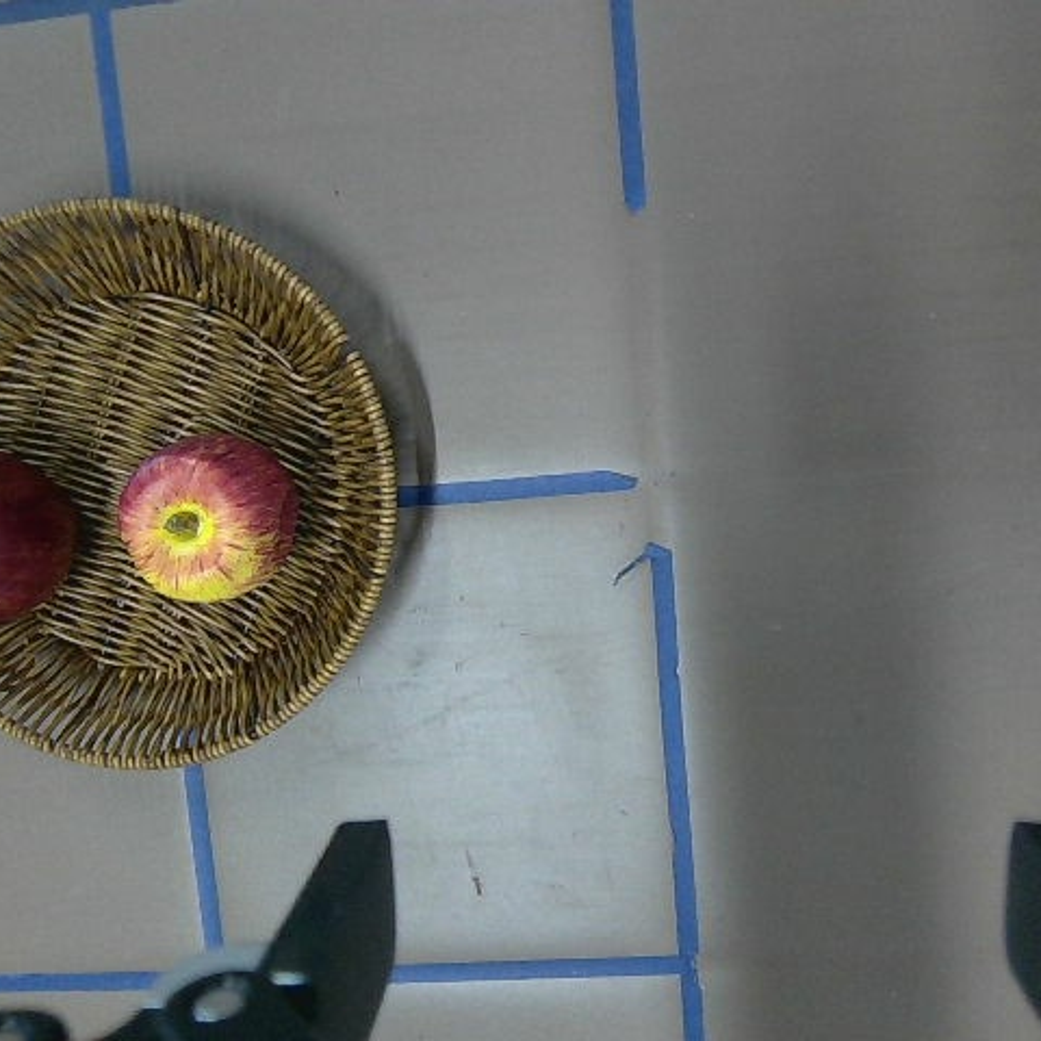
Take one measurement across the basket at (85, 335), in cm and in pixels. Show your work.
Physical size ~ 24.8 cm
Opposite edges: (146, 204), (146, 766)
Size in pixels = 766 - 204 = 562 px
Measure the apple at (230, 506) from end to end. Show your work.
Physical size ~ 6.9 cm
Opposite edges: (131, 557), (288, 478)
Size in pixels = sqrt((288 - 131)**2 + (557 - 478)**2) = 176 px
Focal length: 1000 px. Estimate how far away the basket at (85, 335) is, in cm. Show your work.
Depth = focal length * physical size / size in pixels = 1000 * 24.8 / 562 = 44.1 cm
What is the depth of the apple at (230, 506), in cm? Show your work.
Depth = focal length * physical size / size in pixels = 1000 * 6.9 / 176 = 39.2 cm
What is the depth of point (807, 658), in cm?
46.3
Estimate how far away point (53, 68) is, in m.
0.458
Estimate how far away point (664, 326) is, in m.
0.452
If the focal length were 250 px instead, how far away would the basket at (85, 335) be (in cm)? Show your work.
Depth = focal length * physical size / size in pixels = 250 * 24.8 / 562 = 11.0 cm
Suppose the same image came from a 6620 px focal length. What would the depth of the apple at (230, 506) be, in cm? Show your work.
Depth = focal length * physical size / size in pixels = 6620 * 6.9 / 176 = 259.5 cm
